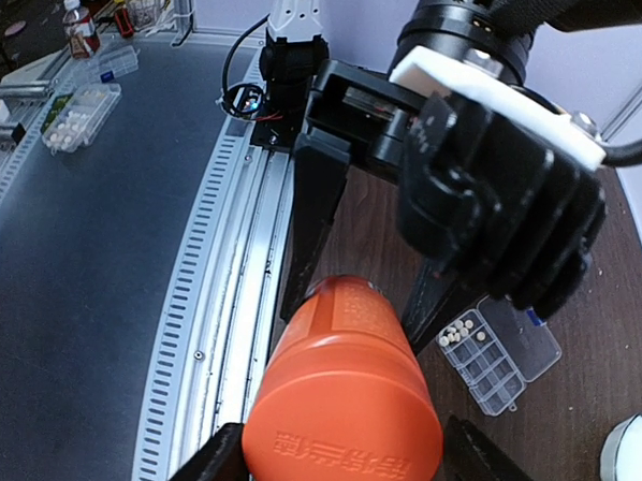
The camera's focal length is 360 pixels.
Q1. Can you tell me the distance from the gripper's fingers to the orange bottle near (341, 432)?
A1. The orange bottle near (341, 432) is 18mm away.

